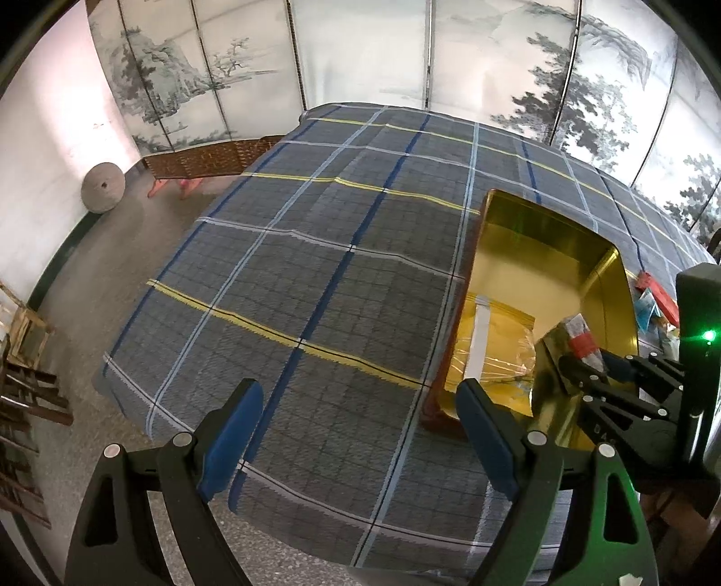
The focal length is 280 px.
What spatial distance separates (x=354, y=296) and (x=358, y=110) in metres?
0.491

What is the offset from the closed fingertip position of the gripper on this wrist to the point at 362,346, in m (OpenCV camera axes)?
(0.002, -0.004, 0.087)

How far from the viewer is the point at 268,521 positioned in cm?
14.4

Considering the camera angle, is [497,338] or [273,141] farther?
[273,141]

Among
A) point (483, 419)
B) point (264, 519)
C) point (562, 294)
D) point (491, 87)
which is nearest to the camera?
point (483, 419)

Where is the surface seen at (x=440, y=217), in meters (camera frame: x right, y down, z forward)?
(0.092, -0.102, 0.294)

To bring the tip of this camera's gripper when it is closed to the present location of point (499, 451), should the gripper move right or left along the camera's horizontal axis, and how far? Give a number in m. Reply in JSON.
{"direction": "right", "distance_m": 0.043}

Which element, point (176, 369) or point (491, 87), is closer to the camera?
point (176, 369)

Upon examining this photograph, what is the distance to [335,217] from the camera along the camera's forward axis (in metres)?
0.300

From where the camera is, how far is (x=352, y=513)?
14.7 centimetres

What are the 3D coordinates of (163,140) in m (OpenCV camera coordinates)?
(-1.236, -1.048, 1.191)

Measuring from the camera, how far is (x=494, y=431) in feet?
0.244

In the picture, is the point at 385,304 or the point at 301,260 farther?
the point at 301,260

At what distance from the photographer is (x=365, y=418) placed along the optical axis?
187 millimetres

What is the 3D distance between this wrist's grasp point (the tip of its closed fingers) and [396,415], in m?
0.076

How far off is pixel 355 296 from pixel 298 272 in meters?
0.062

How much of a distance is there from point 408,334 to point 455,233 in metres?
0.133

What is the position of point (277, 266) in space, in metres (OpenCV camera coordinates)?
(-0.081, -0.040, 0.265)

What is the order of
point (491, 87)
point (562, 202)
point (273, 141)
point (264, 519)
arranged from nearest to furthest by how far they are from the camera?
1. point (264, 519)
2. point (562, 202)
3. point (491, 87)
4. point (273, 141)

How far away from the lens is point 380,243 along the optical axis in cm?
27.5

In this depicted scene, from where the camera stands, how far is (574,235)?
0.232m

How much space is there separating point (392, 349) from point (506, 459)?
15.2cm

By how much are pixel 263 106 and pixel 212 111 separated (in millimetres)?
331

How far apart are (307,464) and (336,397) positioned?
0.179ft

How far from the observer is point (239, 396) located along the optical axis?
3.57 inches

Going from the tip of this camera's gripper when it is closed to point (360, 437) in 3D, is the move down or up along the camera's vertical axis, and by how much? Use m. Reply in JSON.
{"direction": "down", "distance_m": 0.057}

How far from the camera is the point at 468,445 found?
171 millimetres
